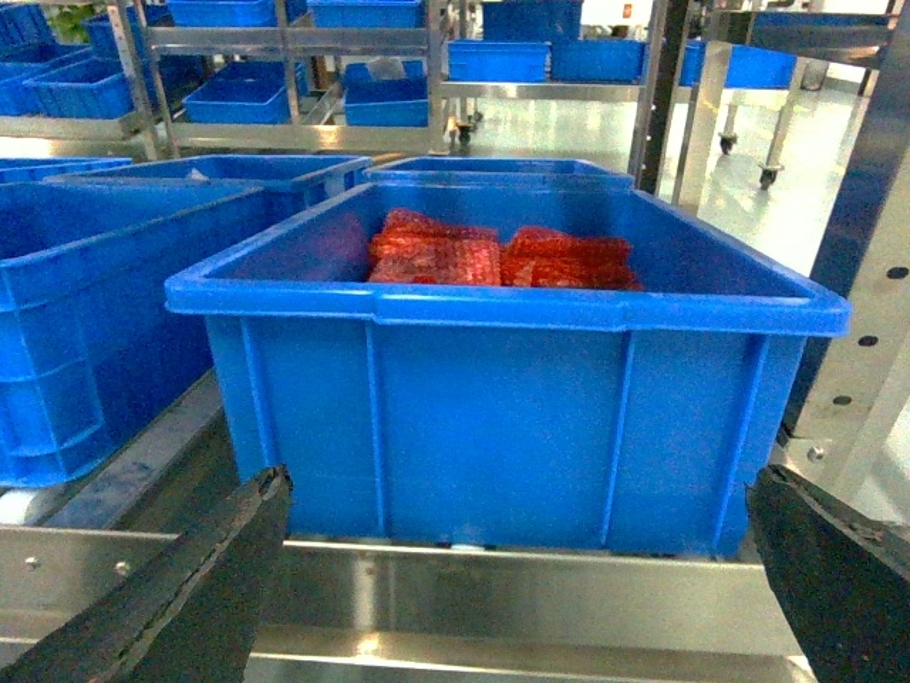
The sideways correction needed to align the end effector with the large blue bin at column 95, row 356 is 279 mm to the left.
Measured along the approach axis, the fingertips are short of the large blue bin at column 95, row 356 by 275 mm.
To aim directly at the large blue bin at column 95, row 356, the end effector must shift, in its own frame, down.
